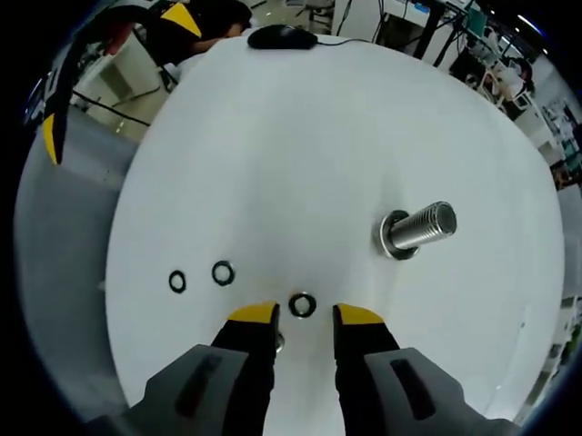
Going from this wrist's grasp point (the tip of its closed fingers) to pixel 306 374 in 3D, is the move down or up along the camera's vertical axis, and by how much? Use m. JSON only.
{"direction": "down", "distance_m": 0.053}

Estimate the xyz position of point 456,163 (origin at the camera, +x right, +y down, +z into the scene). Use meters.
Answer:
(0.180, -0.067, 0.157)

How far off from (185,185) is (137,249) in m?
0.079

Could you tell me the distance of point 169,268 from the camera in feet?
0.428

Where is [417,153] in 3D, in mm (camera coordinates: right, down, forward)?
(119, -68, 157)

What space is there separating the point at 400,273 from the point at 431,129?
171 mm

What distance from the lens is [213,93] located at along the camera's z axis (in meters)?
0.178

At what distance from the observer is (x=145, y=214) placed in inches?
5.59

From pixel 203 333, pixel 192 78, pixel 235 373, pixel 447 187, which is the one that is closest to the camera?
pixel 235 373

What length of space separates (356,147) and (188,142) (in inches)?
6.40

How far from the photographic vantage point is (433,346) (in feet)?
0.368

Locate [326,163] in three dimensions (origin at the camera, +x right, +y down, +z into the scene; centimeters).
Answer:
(2.3, -4.8, 15.2)

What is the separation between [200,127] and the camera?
0.539 feet

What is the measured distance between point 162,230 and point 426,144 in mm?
270

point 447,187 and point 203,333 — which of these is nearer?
point 203,333

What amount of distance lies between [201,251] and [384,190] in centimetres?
15.3

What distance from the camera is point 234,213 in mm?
142

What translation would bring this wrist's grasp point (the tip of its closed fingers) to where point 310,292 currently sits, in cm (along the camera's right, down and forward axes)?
(0.5, -1.3, 0.2)

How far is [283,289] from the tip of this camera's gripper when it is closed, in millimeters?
21

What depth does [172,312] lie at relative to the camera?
12.2cm

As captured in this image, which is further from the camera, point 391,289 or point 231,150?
point 231,150

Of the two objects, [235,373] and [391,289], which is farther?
[391,289]

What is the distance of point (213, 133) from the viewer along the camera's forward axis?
0.529 feet

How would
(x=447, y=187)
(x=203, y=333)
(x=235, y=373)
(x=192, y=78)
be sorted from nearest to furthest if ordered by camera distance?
1. (x=235, y=373)
2. (x=203, y=333)
3. (x=447, y=187)
4. (x=192, y=78)

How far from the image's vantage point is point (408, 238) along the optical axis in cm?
10.0

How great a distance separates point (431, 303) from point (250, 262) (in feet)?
0.496

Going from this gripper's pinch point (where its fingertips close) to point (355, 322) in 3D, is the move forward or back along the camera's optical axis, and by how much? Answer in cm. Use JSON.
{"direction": "back", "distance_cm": 4.1}
